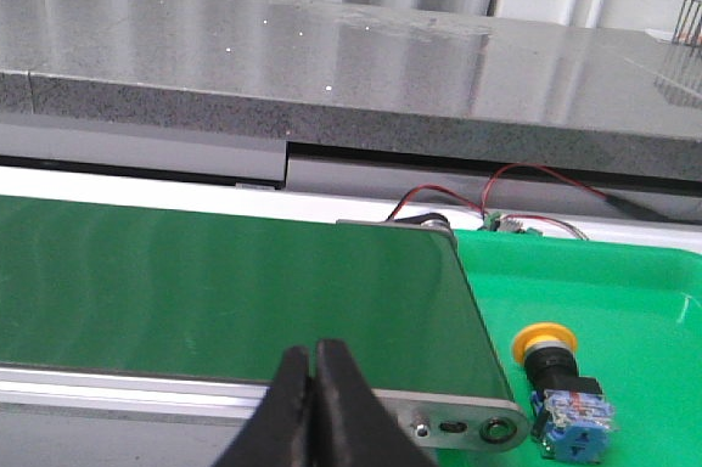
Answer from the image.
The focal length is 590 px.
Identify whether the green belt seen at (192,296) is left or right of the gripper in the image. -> For the green belt seen at (192,296), it's left.
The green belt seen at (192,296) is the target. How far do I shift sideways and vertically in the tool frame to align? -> Move 6.3 centimeters to the left and 7.2 centimeters down.
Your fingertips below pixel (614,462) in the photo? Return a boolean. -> False.
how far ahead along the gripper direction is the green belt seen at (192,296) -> 18.2 centimeters.
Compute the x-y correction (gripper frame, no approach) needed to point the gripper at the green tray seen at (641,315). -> The sideways and vertical offset from the gripper's axis to the green tray seen at (641,315) is 23.5 centimeters to the right and 13.8 centimeters down.
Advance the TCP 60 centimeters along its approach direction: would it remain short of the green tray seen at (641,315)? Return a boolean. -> false
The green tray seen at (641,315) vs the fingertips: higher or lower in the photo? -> The green tray seen at (641,315) is higher in the photo.
